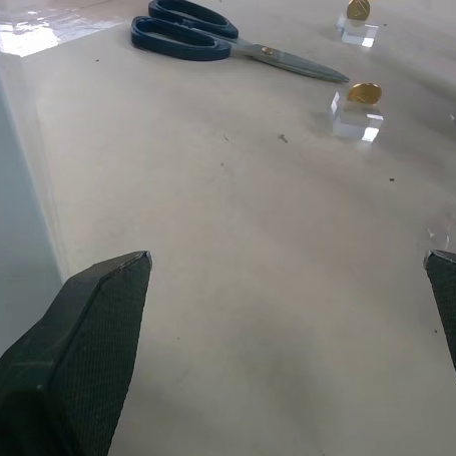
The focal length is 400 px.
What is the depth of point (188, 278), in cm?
15.3
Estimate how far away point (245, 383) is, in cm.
12.9
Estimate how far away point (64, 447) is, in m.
0.059
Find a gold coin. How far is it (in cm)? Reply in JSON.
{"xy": [367, 94], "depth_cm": 25.4}
